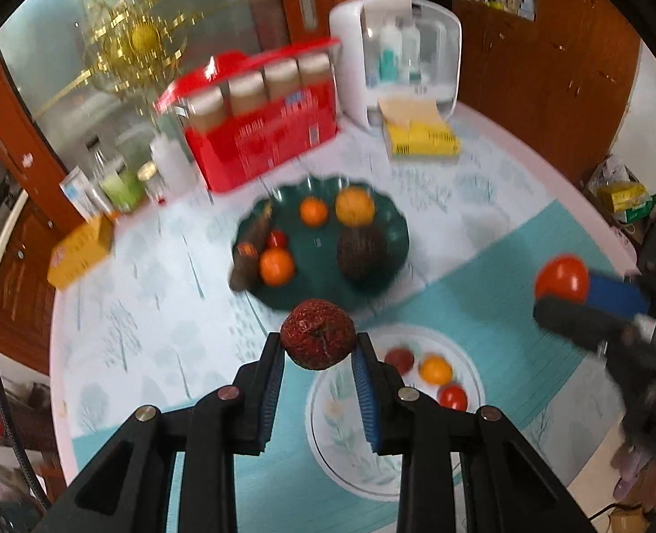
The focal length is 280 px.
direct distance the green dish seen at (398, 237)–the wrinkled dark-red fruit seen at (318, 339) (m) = 0.281
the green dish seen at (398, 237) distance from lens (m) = 0.360
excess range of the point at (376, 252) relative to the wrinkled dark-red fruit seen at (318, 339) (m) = 0.214
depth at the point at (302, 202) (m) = 0.426
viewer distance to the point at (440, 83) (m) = 0.455
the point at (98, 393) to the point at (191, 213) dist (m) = 0.357
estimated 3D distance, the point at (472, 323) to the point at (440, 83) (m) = 0.479
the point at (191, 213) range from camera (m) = 0.460
